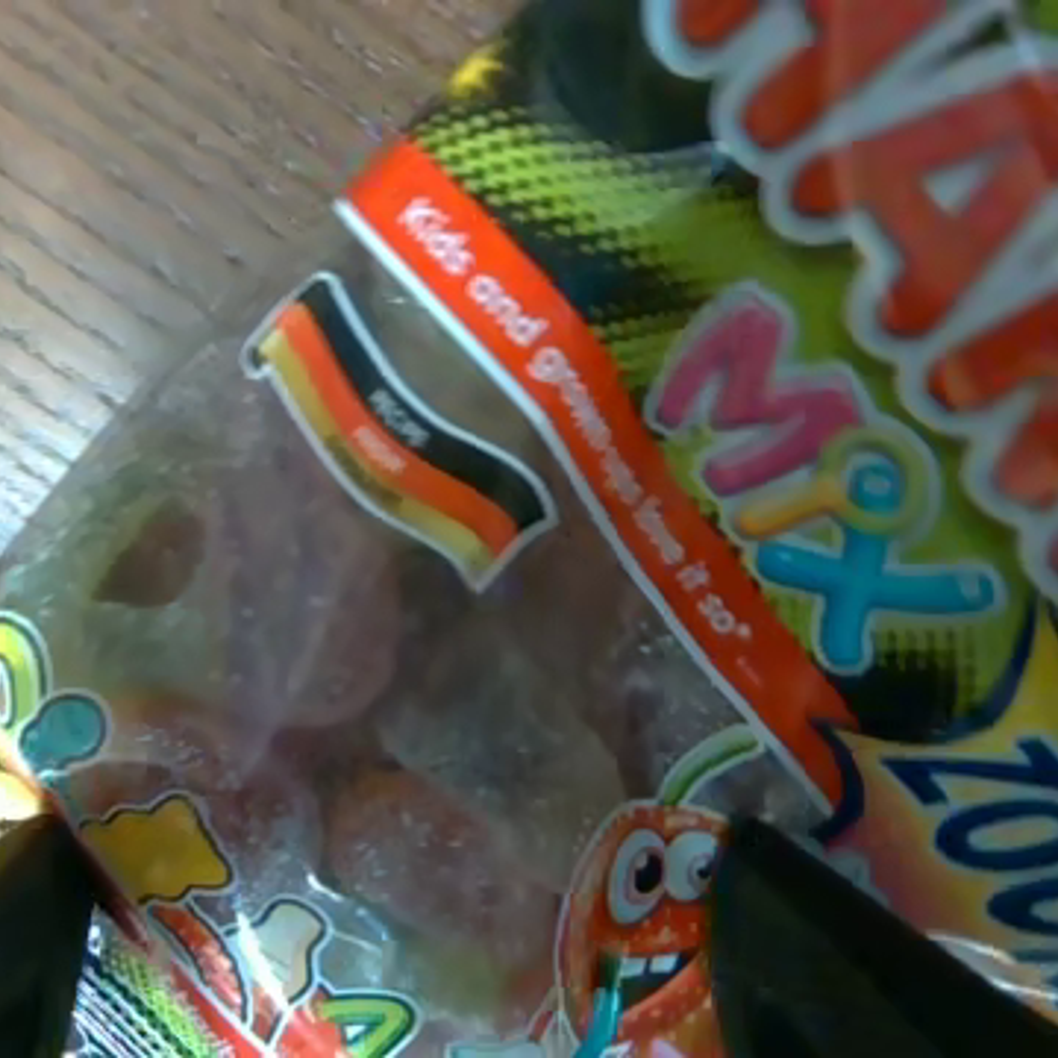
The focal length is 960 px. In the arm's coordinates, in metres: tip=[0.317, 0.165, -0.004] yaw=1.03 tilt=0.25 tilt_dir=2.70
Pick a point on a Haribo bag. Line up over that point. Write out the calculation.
Haribo bag: pixel (495, 592)
Spot straight below the gripper: (380, 868)
Error right in the image ≈ 0.009 m
Error up in the image ≈ 0.031 m
Image right, in the arm's axes = (cos(yaw), sin(yaw)) = (cos(1.03), sin(1.03)) = (0.515, 0.857)
Image up, in the arm's axes = (-sin(yaw), cos(yaw)) = (-0.857, 0.515)
Move = error right × image right + error up × image up = 0.009 × (0.515, 0.857) + 0.031 × (-0.857, 0.515) = (-0.022, 0.024) m
Target = tip + move = (0.317, 0.165) + (-0.022, 0.024) = (0.295, 0.189) m
Distance to move = √((-0.022)² + 0.024²) = 0.033 m
Lined up before the move (within 0.02 m)? 0.033 ≥ 0.02, so no
